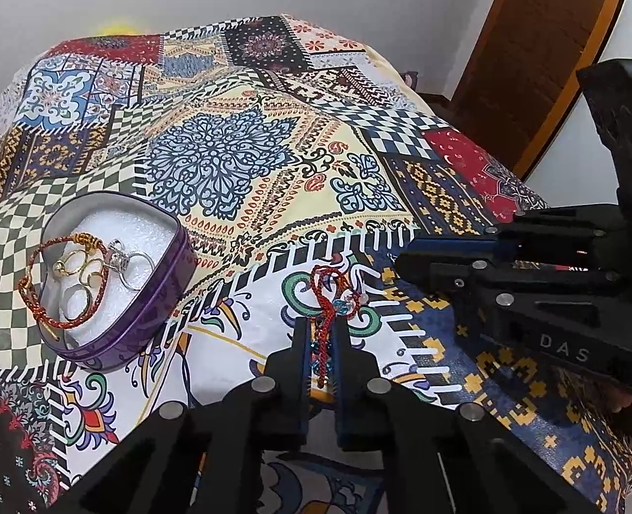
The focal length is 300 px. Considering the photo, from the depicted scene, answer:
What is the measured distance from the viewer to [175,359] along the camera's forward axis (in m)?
0.126

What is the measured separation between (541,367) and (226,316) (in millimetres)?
152

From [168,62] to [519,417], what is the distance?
2.160 feet

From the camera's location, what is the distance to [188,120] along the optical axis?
0.781 feet

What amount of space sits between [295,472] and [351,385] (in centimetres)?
4.1

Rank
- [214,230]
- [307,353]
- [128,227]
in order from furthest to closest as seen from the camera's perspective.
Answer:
[214,230], [128,227], [307,353]

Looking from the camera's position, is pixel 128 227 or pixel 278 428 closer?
pixel 278 428

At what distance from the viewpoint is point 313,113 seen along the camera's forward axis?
0.759 feet

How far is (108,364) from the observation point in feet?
0.405

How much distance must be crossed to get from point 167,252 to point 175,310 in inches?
1.40

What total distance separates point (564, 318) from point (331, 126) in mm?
200

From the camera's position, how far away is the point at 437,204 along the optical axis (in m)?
0.211

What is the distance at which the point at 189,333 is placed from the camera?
0.431 feet

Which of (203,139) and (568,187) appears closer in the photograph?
(203,139)

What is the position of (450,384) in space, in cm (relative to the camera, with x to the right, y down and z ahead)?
(5.7, 5.5, 11.1)

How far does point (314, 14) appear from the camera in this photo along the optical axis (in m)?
1.075

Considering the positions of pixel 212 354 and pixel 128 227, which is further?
pixel 128 227

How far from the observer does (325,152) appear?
19.3 centimetres

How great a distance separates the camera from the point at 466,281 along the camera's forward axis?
119 millimetres

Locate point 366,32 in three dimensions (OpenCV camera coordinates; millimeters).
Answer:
(262, -1194, 1257)

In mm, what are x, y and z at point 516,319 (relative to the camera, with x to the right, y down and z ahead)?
(69, 22, 85)

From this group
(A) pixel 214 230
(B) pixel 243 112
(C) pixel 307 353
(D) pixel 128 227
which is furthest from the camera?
(B) pixel 243 112

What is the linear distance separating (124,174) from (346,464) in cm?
23.0
